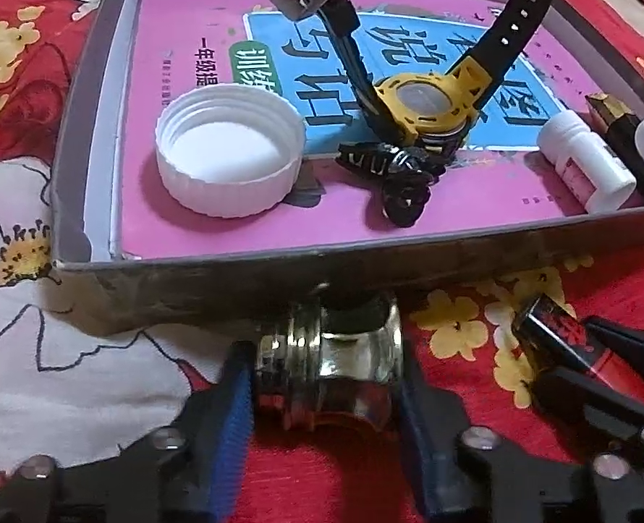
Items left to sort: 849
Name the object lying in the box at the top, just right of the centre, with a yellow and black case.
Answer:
A wristwatch
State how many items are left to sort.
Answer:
There are 849 items left to sort.
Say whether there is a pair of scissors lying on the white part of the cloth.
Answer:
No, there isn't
Does the point located at (394, 174) lie beyond 20 centimetres of the camera? Answer yes or no.
Answer:
No
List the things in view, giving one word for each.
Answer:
Watch, cap, bottle, battery, box, cloth, gripper
